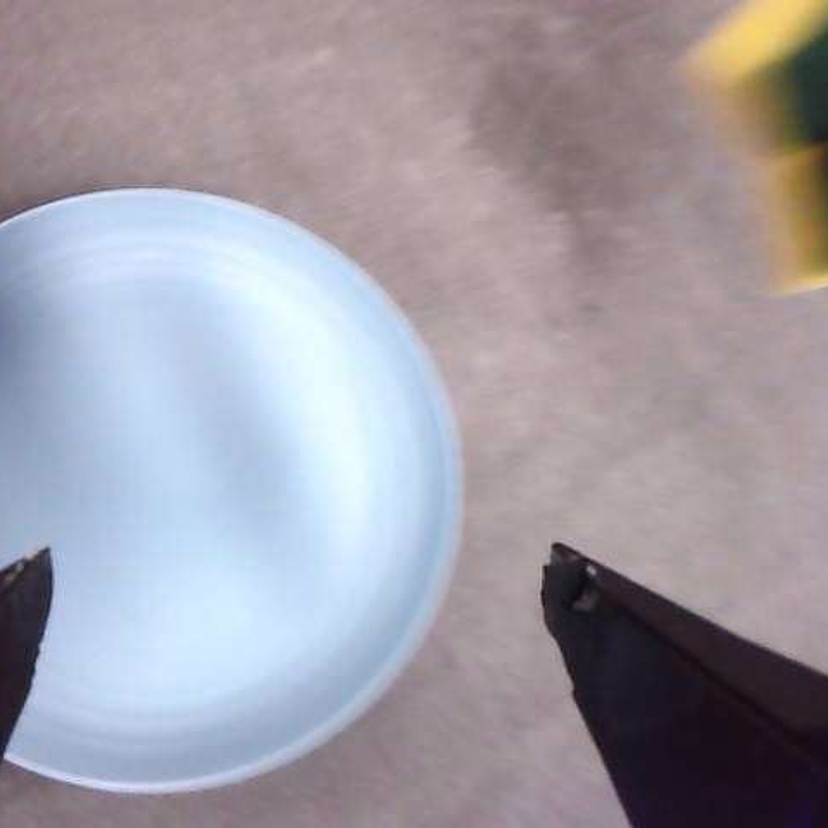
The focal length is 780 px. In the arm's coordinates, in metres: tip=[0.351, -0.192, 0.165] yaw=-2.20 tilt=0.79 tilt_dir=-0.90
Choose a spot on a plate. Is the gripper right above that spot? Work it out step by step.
Plate: pixel (150, 383)
Where the gripper would land: (187, 659)
Gap right in the image ≈ -0.019 m
Gap up in the image ≈ 0.096 m
Image right, in the arm's axes = (cos(yaw), sin(yaw)) = (cos(-2.20), sin(-2.20)) = (-0.589, -0.808)
Image up, in the arm's axes = (-sin(yaw), cos(yaw)) = (0.808, -0.589)
Move = gap right * image right + gap up * image up = -0.019 * (-0.589, -0.808) + 0.096 * (0.808, -0.589) = (0.089, -0.041) m
Goal = tip + move = (0.351, -0.192) + (0.089, -0.041) = (0.440, -0.233) m
Distance to move = sqrt(0.089^2 + (-0.041)^2) = 0.098 m
Lined up (within 0.02 m)? 0.098 >= 0.02, so no
